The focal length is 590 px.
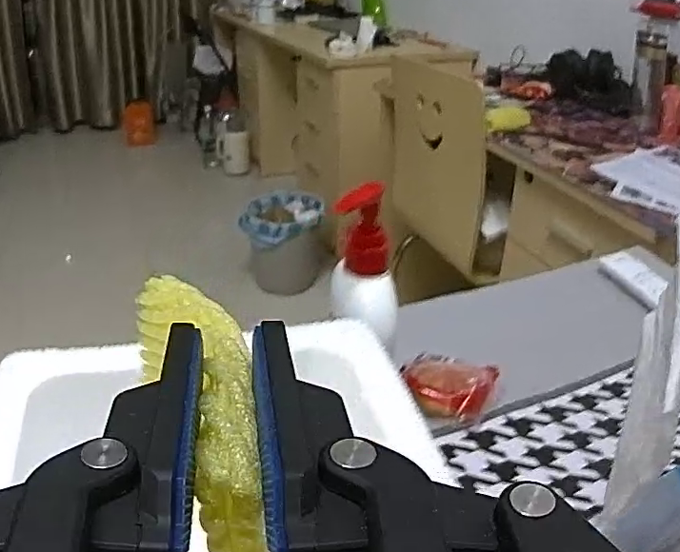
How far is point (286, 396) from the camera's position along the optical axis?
0.321ft

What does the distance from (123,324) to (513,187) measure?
4.050 ft

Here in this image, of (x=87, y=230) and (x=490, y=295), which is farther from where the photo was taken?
(x=87, y=230)

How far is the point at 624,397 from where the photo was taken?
0.47 meters

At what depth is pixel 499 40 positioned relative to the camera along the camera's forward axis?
1820 mm

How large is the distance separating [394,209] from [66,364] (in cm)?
140.5

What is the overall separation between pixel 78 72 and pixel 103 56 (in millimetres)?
205

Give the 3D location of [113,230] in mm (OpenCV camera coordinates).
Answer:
(-925, -174, 2281)

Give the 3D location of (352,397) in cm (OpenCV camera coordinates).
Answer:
(0.7, 5.3, 25.5)

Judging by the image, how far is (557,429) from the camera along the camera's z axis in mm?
443

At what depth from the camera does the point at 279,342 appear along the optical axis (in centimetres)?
11.3

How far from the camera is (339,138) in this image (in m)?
1.86

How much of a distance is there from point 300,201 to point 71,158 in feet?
5.70

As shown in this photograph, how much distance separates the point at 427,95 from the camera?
122.3cm

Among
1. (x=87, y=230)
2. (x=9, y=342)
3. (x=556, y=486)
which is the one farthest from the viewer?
(x=87, y=230)

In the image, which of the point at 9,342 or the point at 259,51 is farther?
the point at 259,51

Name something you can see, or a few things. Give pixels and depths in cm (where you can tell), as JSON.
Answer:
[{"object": "yellow foam net", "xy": [235, 468]}, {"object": "red packet", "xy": [450, 378], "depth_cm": 46.1}, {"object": "white foam box", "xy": [50, 383], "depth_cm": 23.4}]

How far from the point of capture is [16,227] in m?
2.25
